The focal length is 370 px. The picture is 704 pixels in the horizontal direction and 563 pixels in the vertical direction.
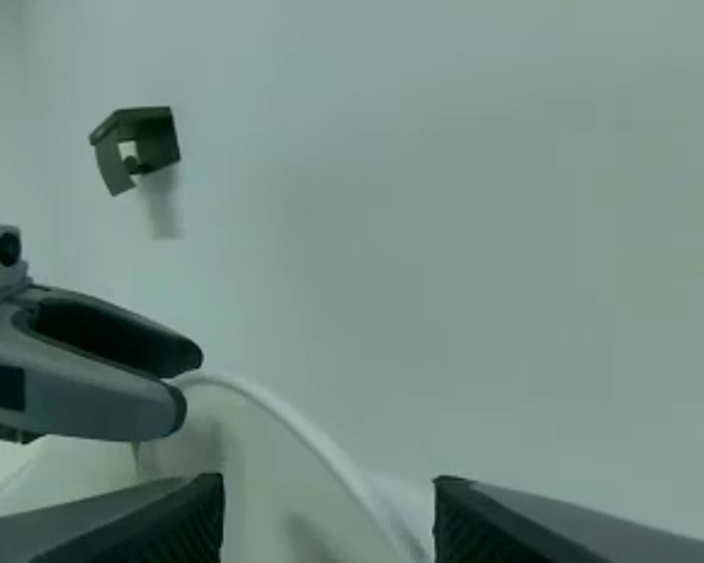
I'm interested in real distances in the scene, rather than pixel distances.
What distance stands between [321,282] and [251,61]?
0.324m

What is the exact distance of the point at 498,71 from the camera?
0.300 metres

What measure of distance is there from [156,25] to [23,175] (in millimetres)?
1139

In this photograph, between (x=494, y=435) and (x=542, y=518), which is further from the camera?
(x=494, y=435)

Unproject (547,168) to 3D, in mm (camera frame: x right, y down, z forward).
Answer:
(175, -100, 303)

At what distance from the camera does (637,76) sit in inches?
9.38

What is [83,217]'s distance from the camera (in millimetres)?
990

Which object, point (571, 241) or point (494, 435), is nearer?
point (571, 241)

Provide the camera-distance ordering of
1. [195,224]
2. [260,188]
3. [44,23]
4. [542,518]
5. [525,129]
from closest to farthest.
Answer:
[542,518] < [525,129] < [260,188] < [195,224] < [44,23]

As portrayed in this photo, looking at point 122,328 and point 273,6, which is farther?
point 273,6

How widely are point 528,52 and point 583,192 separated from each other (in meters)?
0.132

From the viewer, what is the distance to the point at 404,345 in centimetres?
44.8

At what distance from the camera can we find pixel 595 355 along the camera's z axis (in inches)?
12.60

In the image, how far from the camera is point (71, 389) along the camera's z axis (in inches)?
4.27

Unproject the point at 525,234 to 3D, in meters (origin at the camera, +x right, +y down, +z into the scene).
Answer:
(0.164, -0.045, 0.331)

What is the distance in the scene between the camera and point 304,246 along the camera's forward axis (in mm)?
496

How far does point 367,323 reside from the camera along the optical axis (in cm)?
47.2

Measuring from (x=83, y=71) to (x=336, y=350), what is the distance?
99.8 centimetres

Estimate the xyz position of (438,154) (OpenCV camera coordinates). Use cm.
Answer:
(8.8, -12.8, 35.6)

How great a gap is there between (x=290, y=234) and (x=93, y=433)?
16.17 inches

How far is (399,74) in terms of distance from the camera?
1.154 ft

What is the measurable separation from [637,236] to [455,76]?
0.219m

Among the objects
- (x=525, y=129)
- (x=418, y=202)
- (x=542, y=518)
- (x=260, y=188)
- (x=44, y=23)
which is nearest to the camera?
(x=542, y=518)
